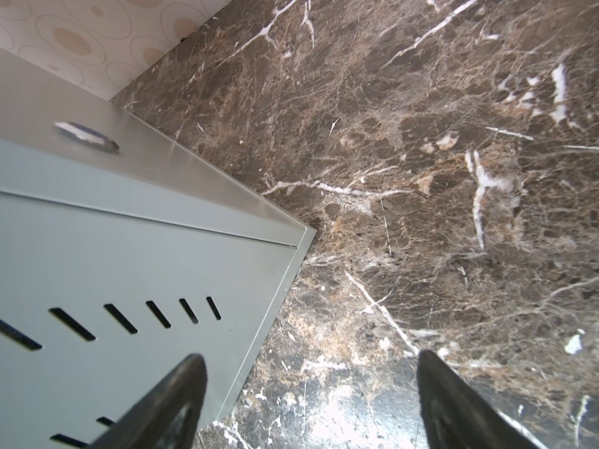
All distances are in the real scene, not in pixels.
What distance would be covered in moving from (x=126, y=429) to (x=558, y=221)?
232mm

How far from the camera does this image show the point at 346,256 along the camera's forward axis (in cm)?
23.0

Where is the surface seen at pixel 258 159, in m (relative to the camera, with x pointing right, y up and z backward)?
(-0.050, 0.076, -0.315)

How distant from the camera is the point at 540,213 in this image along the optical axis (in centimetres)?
15.9

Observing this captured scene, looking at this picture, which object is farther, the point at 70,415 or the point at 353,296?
the point at 353,296

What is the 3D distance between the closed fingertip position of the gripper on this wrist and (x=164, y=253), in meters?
0.099

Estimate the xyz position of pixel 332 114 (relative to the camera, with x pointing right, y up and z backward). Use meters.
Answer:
(0.035, 0.109, -0.263)

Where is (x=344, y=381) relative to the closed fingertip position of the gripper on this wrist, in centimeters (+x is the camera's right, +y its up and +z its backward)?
(3.5, -7.5, -11.9)

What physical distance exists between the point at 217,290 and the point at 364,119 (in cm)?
19.4

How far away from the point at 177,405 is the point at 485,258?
0.195 metres

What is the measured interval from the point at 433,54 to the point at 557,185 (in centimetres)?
13.9

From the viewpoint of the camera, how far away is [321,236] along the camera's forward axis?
0.816 ft

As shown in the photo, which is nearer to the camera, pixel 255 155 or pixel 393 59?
pixel 393 59

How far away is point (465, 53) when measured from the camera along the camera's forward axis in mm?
199

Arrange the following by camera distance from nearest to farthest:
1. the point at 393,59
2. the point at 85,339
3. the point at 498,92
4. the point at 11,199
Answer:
the point at 11,199 < the point at 85,339 < the point at 498,92 < the point at 393,59

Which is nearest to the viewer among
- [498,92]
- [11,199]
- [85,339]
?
[11,199]

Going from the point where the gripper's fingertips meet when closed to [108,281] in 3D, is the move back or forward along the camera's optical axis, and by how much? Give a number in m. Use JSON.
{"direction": "forward", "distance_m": 0.034}

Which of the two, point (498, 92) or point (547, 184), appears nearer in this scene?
point (547, 184)

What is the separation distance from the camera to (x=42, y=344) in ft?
0.392

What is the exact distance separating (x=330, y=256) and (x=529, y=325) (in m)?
0.148

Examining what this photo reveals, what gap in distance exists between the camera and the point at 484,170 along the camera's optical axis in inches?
7.08

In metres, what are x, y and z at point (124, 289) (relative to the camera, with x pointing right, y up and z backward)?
(-0.091, -0.032, -0.137)

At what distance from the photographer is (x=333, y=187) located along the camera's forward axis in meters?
0.249

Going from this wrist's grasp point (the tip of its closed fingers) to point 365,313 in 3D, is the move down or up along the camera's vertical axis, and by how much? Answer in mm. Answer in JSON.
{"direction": "down", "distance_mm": 22}

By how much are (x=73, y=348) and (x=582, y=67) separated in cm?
33.8

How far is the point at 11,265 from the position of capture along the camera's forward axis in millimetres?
101

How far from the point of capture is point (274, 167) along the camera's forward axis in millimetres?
297
